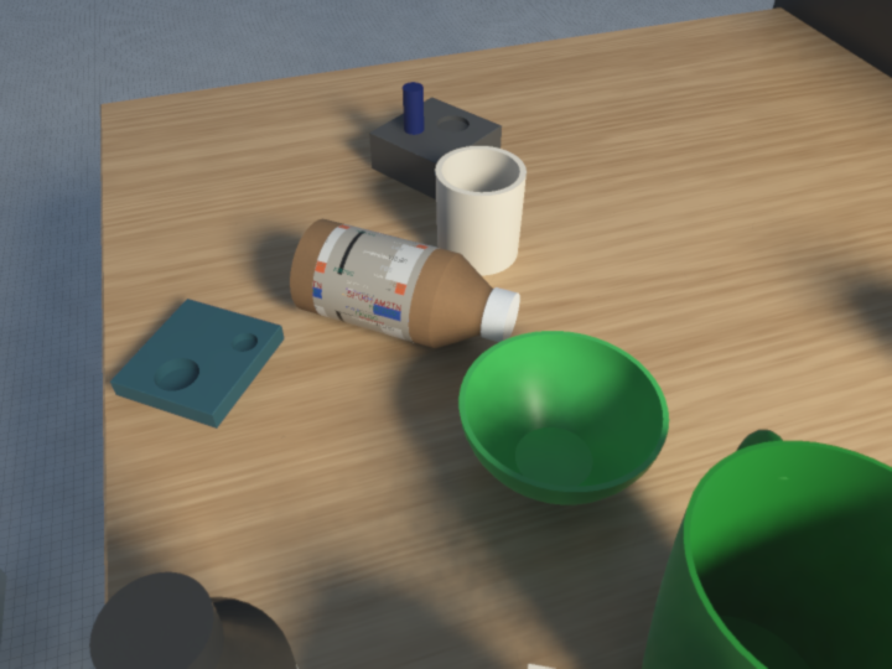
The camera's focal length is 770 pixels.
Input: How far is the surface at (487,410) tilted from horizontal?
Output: 55 deg
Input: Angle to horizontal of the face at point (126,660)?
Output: 0 deg
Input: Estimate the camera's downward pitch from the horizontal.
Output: 45 deg
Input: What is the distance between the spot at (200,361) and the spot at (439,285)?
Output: 143 millimetres
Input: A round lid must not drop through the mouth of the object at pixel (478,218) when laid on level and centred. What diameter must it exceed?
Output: 49 millimetres
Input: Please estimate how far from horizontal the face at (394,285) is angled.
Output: 45 deg
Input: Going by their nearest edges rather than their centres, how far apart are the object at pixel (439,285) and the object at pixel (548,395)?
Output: 21 millimetres
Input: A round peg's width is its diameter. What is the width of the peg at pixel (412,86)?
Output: 15 millimetres
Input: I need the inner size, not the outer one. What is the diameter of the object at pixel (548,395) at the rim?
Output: 95 millimetres
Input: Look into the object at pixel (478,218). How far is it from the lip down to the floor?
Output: 62 millimetres
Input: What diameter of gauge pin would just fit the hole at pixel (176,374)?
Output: 25 millimetres
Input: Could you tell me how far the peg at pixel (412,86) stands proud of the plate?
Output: 34 millimetres
